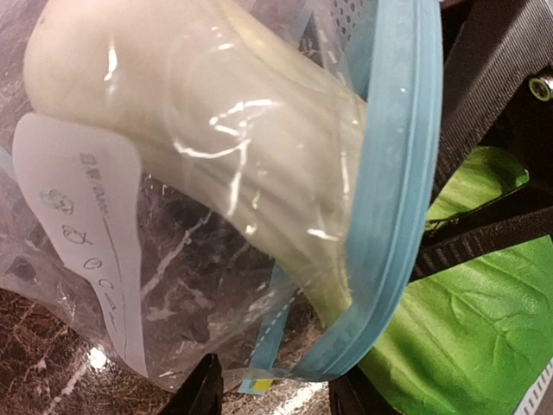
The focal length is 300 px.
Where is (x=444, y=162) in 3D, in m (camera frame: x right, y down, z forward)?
(0.039, -0.010, 0.057)

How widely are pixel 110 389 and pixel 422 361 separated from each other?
175 mm

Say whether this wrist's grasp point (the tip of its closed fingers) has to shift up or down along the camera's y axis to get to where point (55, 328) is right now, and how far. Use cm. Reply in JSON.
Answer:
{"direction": "down", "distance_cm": 2.5}

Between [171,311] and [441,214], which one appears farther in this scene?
[171,311]

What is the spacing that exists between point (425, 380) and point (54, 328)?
207 millimetres

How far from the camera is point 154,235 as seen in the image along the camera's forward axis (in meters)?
0.182

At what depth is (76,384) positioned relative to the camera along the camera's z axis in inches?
5.48

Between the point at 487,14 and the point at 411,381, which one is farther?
the point at 411,381

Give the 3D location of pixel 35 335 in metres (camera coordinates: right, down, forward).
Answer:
(-0.157, 0.086, 0.144)

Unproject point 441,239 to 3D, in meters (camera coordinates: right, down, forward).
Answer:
(0.043, 0.008, 0.066)

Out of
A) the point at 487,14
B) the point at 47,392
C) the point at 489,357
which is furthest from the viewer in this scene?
the point at 47,392

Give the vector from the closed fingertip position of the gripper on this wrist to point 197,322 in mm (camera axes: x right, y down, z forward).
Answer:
(-46, 16, 76)

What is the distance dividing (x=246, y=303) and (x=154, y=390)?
82mm

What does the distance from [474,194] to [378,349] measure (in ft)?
0.176

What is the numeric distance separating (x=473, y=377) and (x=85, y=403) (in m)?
0.208

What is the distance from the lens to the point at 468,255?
0.212 ft

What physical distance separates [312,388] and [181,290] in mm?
104

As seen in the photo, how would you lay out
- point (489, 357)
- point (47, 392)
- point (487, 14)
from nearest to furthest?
point (487, 14) < point (489, 357) < point (47, 392)

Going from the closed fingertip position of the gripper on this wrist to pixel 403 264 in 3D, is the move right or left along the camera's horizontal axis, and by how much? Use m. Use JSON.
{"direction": "right", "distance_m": 0.023}

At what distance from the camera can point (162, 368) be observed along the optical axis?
155 mm

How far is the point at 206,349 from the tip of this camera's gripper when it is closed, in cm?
8.8

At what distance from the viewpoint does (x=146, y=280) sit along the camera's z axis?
0.569 feet

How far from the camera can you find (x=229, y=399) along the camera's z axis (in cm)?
15.5

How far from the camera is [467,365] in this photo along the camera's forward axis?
0.071 metres

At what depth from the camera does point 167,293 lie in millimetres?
172

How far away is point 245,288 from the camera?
18.1 centimetres
